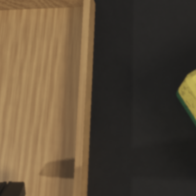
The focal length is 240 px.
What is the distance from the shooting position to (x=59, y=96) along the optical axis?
12.5 cm

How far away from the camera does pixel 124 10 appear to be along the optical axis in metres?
0.13

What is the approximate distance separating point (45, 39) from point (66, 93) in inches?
1.28

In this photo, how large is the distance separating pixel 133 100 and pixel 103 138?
2.4 cm

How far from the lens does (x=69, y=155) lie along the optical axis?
118mm

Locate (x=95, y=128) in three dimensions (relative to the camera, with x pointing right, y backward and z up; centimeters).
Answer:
(-0.1, -12.1, -1.5)

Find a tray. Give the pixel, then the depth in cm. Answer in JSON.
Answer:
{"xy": [8, 94], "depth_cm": 13.0}

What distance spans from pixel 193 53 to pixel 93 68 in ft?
0.17

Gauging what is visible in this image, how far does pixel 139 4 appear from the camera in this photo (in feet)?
0.43

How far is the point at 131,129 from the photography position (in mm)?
118

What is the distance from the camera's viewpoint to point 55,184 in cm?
11.6

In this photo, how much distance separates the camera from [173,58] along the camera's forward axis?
122 millimetres

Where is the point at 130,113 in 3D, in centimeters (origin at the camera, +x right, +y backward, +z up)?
(1.6, -12.0, -0.8)

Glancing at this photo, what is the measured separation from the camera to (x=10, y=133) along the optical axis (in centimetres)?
12.5
